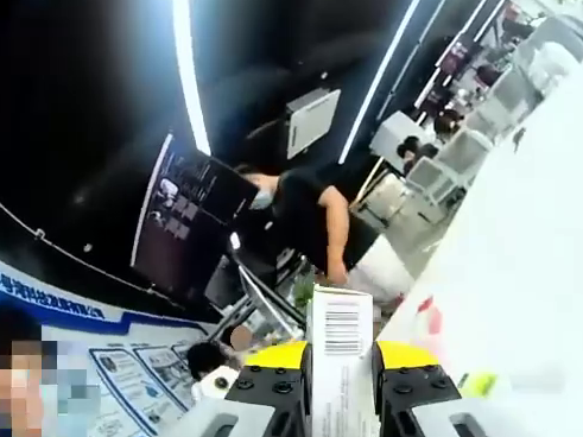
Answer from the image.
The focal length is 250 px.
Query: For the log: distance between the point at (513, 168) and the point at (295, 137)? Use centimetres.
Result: 320.4 centimetres
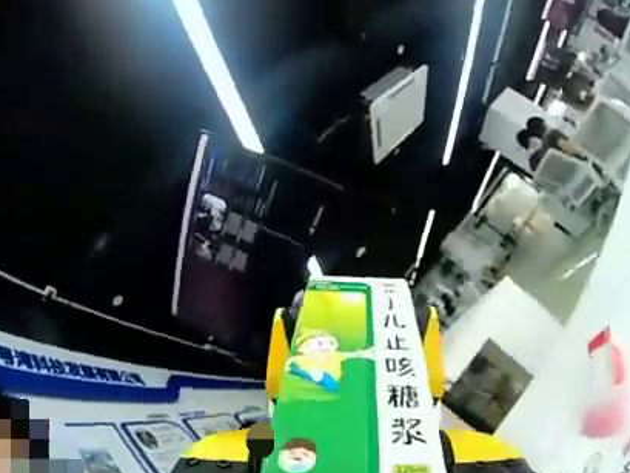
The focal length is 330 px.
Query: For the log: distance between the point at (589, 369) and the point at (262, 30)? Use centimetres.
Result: 238.9 centimetres
